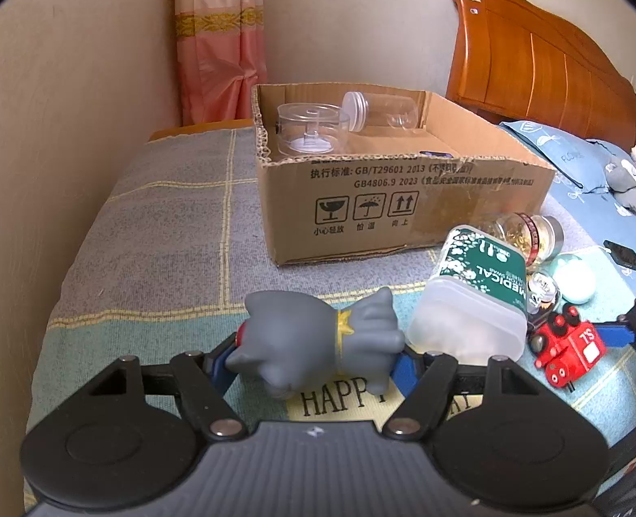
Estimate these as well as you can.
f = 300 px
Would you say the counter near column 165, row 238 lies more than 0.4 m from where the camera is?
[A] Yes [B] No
B
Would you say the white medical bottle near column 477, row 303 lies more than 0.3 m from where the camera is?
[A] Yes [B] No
B
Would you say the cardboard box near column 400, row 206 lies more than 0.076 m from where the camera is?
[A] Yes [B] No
A
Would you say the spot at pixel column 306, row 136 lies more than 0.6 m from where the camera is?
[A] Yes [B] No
B
